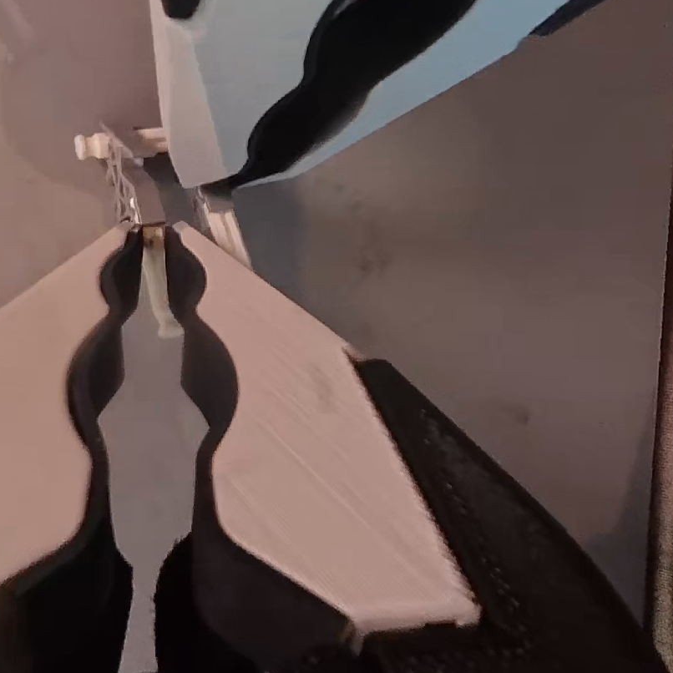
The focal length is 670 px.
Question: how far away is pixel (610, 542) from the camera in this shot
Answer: Depth: 0.259 m.

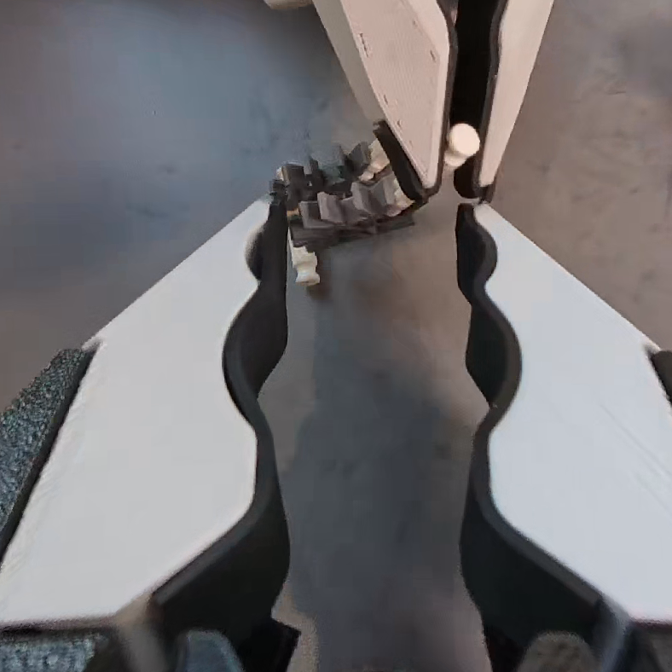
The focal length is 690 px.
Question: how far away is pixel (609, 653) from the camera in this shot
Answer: Depth: 0.065 m.

